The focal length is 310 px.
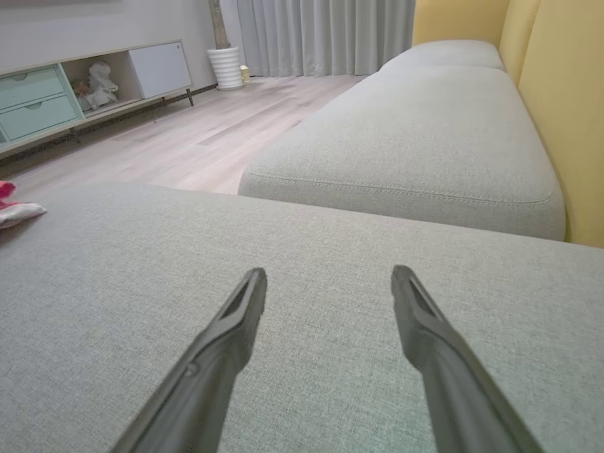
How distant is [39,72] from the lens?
183.7 centimetres

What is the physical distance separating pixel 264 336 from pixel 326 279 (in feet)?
0.23

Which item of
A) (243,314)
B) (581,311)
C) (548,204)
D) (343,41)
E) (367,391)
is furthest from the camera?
(343,41)

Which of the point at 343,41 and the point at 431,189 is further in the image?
the point at 343,41

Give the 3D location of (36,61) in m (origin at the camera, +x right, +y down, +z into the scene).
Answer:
(-1.722, -1.067, 2.125)

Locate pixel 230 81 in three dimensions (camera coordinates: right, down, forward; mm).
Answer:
(-735, -1501, 3386)

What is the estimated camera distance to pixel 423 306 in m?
0.09

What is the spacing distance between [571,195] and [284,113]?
212.8 cm

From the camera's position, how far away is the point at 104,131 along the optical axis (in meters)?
2.43

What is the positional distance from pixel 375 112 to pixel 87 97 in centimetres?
236.9

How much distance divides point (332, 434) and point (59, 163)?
2.32m

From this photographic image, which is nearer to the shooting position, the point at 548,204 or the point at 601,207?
the point at 601,207

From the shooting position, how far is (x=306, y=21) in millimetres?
3492

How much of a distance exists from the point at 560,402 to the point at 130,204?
19.26 inches

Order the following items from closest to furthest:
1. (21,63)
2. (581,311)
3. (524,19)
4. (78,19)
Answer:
1. (581,311)
2. (524,19)
3. (21,63)
4. (78,19)

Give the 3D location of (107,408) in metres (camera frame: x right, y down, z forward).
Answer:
(-0.115, 0.108, 0.180)

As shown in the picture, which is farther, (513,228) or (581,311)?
(513,228)

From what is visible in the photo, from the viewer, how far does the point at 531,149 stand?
52.8cm

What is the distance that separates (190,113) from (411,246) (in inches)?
107.80

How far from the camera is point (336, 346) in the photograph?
19.2 centimetres

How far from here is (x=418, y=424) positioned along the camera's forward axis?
14.7 cm

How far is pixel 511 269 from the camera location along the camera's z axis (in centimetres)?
24.0

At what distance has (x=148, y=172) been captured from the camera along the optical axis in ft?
5.33
